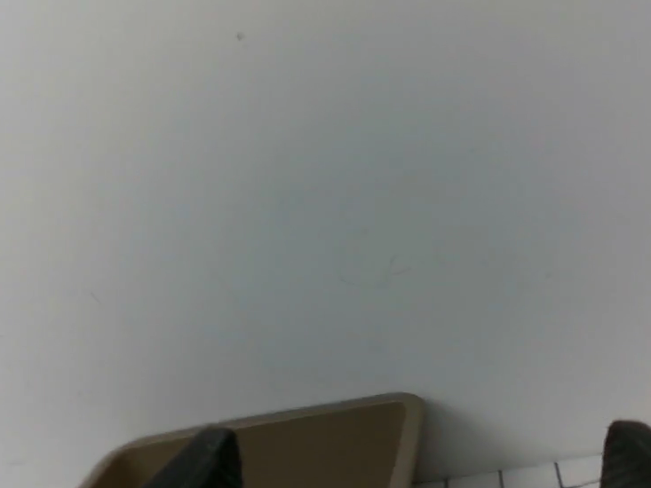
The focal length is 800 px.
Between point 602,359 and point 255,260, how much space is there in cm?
29.1

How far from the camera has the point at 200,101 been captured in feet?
2.012

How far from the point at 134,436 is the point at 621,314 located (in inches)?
17.58

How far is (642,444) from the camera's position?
10.2cm

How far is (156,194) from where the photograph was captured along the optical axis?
652 millimetres

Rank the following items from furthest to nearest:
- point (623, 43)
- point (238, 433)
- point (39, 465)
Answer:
1. point (39, 465)
2. point (238, 433)
3. point (623, 43)

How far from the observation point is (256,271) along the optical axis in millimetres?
662

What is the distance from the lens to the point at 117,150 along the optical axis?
25.32 inches

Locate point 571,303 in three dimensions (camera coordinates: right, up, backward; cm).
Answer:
(19.3, -4.7, -61.7)

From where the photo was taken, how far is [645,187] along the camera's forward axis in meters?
0.571

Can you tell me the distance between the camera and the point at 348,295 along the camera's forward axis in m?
0.653

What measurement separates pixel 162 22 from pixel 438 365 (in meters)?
0.339

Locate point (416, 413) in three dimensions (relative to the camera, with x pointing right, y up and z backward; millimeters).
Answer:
(73, -137, -641)

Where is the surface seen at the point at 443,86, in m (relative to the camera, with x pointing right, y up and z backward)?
(0.084, 0.112, -0.572)

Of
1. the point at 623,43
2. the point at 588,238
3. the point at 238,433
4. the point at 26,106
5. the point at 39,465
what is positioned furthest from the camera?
the point at 39,465

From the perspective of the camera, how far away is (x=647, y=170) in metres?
0.566

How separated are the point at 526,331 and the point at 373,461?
0.176 metres

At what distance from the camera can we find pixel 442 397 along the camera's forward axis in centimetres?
67.1

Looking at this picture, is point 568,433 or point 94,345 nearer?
point 568,433

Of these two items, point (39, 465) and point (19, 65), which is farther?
point (39, 465)

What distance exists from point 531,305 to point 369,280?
0.427 ft

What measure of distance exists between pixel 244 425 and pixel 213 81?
0.981 ft

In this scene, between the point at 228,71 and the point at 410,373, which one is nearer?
the point at 228,71
